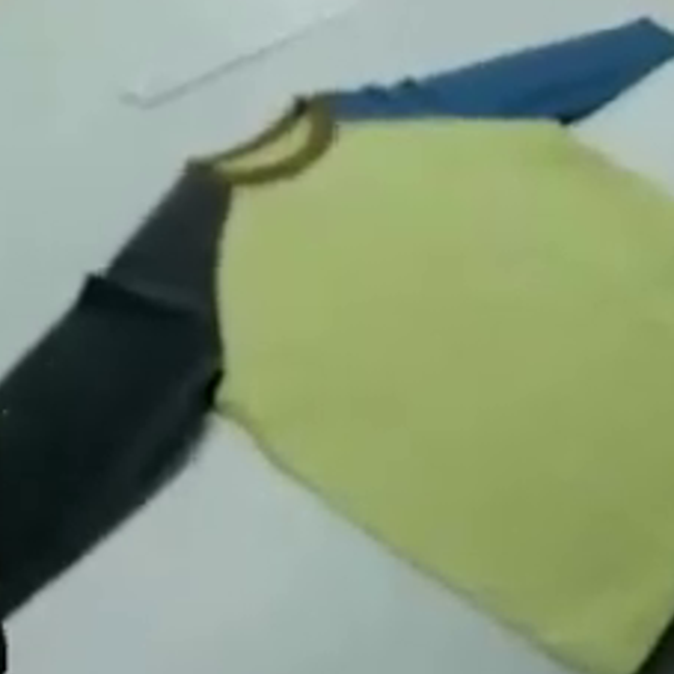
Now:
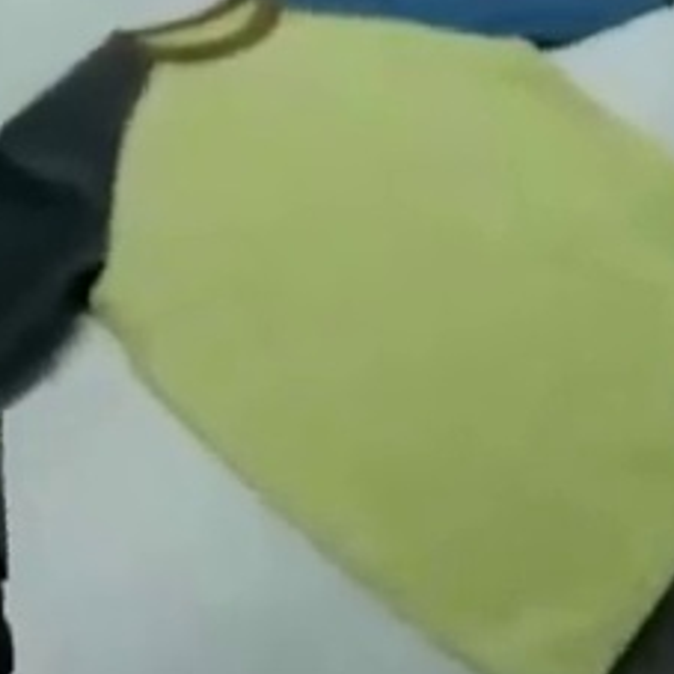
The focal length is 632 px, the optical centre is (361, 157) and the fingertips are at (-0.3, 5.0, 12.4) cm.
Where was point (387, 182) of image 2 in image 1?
[447, 272]
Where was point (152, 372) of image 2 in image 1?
[277, 452]
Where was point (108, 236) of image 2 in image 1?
[221, 345]
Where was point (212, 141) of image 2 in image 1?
[297, 254]
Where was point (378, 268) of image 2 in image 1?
[448, 347]
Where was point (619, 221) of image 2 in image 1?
[647, 277]
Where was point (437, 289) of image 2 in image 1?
[498, 358]
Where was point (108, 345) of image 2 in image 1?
[236, 435]
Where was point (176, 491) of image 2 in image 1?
[305, 541]
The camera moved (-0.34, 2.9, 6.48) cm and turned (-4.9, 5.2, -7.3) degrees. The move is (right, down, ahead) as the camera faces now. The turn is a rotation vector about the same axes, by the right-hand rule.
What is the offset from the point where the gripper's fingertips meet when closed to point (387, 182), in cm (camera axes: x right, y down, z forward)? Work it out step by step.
In image 1: (447, 272)
Lens distortion: small
Without the rotation = (447, 272) rotated by (4.9, -5.2, 7.3) degrees = (377, 223)
Disparity in y = 223 - 182 = 41 px
Pixels from centre = 223 - 157 = 66 px
Depth = (focal length * move down - pixels from centre * move ahead) / disparity = (632 * 2.9 - 66 * 6.48) / 41 = (1832.8 - 427.68) / 41 = 1405.12 / 41 = 34.3 cm
Right of the camera = (x - centre x) * depth / focal length = (387 - 361) * 34.3 / 632 = 1.4 cm
Down from the camera = (y - centre y) * depth / focal length = (182 - 157) * 34.3 / 632 = 1.4 cm
Offset = (right, down, depth) - fingertips = (1.4, 1.4, 34.3) - (-0.3, 5.0, 12.4) = (1.7, -3.6, 21.9) cm
Between the fingers? no
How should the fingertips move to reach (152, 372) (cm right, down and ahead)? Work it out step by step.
In image 1: (277, 452)
Lens distortion: too large to triangulate
Depth by eye: about 23.1 cm
Right of the camera: about -8.3 cm
Down from the camera: about 8.5 cm
Offset = (right, down, depth) - fingertips = (-8.3, 8.5, 23.1) - (-0.3, 5.0, 12.4) = (-8.0, 3.5, 10.7) cm
Between the fingers? no
